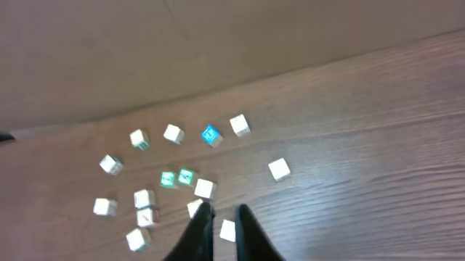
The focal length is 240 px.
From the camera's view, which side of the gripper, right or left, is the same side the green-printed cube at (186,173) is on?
Left.
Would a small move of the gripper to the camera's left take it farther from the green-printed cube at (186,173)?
No.
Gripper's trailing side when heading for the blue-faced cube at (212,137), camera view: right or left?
Right.
